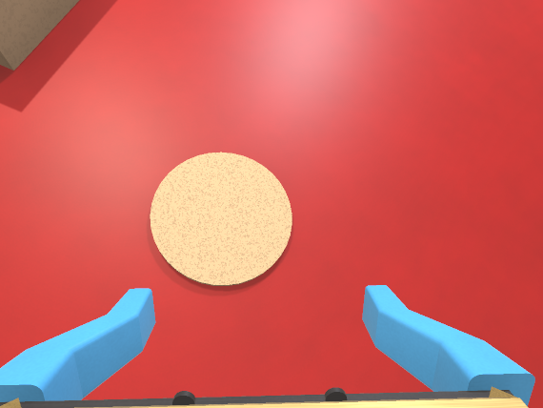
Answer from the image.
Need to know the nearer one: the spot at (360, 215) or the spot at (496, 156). the spot at (360, 215)
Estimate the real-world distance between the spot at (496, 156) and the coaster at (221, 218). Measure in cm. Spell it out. twenty-two centimetres
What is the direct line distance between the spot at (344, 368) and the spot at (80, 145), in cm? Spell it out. twenty-one centimetres
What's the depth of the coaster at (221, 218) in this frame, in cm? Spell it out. twenty-one centimetres
